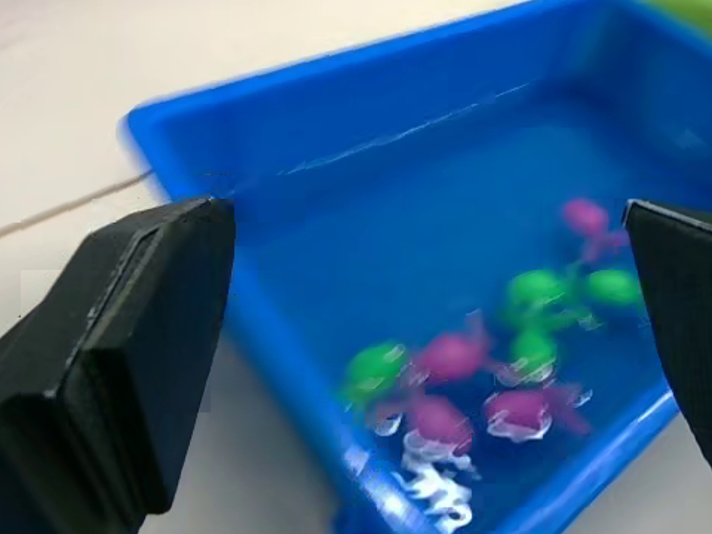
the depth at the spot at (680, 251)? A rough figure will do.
About 0.08 meters.
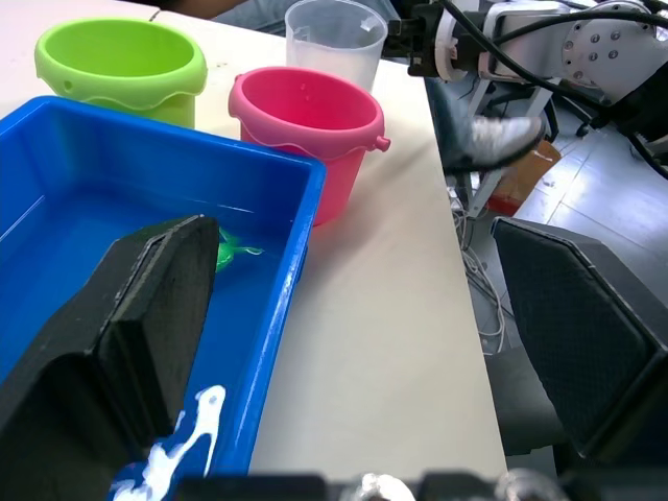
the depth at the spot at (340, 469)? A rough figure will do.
About 0.22 meters.
